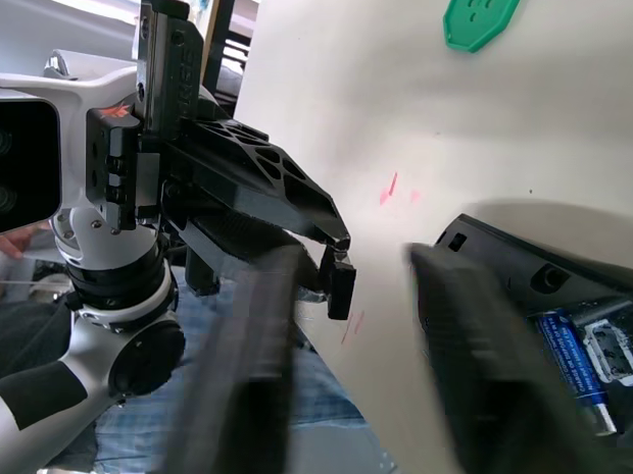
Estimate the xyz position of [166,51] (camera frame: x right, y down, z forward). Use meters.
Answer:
(-0.044, -0.055, 0.116)

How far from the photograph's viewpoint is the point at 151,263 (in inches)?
10.24

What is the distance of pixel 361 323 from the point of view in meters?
0.247

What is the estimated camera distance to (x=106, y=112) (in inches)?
5.17

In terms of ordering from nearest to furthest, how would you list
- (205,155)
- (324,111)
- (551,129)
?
(205,155) → (551,129) → (324,111)

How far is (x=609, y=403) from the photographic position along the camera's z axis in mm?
109

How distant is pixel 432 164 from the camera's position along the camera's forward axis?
21.3 centimetres

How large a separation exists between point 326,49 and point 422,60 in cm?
15.1

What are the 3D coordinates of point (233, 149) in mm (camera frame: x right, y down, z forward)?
(-24, -26, 118)

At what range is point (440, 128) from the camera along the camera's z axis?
21.2 centimetres

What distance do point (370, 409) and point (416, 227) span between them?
0.347ft

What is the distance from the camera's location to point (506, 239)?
0.138 metres

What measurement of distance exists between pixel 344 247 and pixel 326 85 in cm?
27.5

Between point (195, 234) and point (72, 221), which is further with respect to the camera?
point (72, 221)

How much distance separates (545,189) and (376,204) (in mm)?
110

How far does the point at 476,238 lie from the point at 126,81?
0.470 ft

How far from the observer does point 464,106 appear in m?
0.199

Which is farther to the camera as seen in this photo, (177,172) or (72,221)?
(72,221)

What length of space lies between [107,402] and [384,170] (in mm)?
255

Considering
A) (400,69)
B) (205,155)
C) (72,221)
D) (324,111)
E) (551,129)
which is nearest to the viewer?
(205,155)

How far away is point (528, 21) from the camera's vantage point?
173 millimetres

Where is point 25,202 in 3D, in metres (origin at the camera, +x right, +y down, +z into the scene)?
(-0.092, -0.011, 0.125)

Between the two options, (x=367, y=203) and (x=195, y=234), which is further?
(x=367, y=203)
